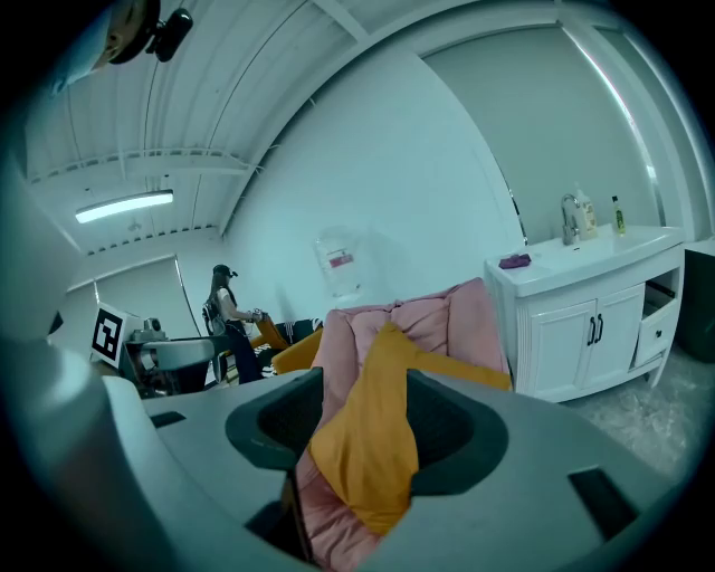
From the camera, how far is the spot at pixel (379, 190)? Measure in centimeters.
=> 110.4 centimeters.
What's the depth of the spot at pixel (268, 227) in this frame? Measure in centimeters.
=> 196.2 centimeters.
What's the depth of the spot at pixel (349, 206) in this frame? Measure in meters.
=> 1.273 meters.
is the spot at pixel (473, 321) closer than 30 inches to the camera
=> Yes.
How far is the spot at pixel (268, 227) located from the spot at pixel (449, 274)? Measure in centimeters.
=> 211.5 centimeters.
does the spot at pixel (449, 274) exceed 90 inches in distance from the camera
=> No.
